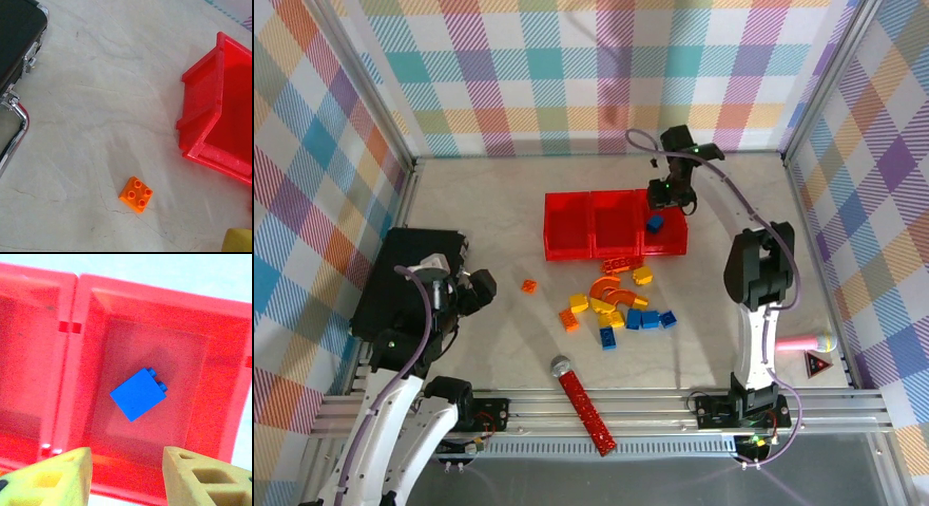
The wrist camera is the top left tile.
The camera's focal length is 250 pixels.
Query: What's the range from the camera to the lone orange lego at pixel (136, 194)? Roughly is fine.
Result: 29 cm
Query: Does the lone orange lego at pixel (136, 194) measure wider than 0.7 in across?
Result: yes
